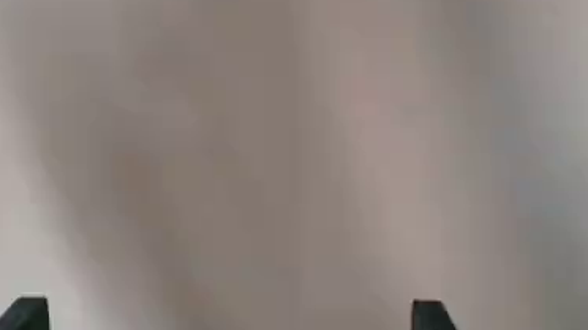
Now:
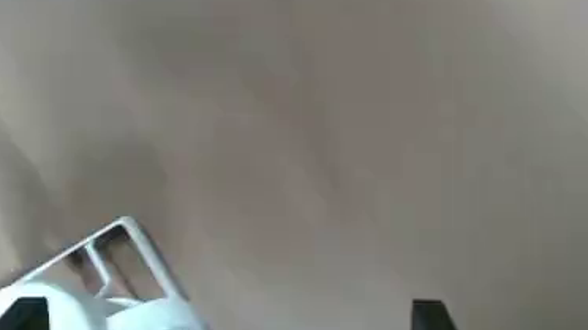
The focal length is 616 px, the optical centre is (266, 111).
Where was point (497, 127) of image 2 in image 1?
[159, 255]
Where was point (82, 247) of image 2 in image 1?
out of view
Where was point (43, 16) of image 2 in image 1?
out of view
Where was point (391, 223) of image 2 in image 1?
hidden
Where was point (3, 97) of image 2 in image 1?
out of view
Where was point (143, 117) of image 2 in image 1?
out of view
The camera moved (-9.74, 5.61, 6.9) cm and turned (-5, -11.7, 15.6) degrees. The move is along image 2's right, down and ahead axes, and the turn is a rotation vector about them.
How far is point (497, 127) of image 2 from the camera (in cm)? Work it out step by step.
Match in image 1: (159, 255)
Lens distortion: small
Corrected for the turn = (159, 255) rotated by (5, 11.7, -15.6) degrees = (319, 205)
Disparity in x = 319 - 497 = -178 px
Pixels from centre = 319 - 266 = 53 px
Depth = (focal length * move right - pixels from centre * move ahead) / disparity = (616 * (-9.74) - 53 * 6.9) / (-178) = (-5999.84 - 365.7) / (-178) = -6365.54 / (-178) = 35.8 cm
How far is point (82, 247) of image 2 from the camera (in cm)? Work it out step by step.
Match in image 1: out of view, so can't triangulate
Estimated depth: about 35.9 cm
